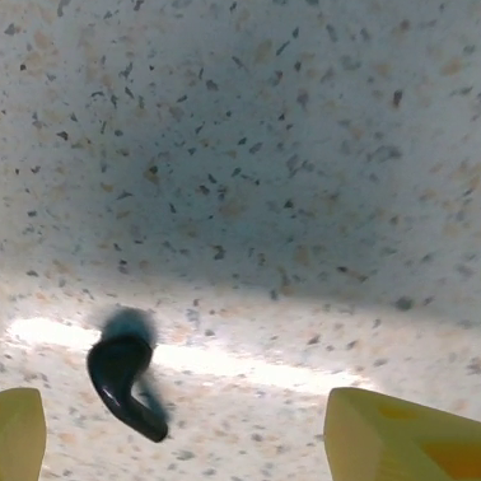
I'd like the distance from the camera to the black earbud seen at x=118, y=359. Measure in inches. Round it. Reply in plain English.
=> The black earbud seen at x=118, y=359 sits 5 in from the camera.
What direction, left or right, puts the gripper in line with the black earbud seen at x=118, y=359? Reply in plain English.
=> To line up with the black earbud seen at x=118, y=359, the gripper must shift left.
